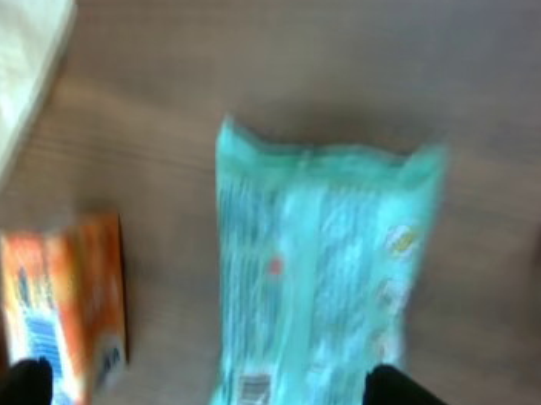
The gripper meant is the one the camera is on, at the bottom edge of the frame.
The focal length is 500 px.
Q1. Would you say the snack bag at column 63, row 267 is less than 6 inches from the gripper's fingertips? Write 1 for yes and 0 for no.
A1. 1

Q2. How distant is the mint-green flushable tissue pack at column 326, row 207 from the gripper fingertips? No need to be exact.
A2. The mint-green flushable tissue pack at column 326, row 207 is 4 inches away.

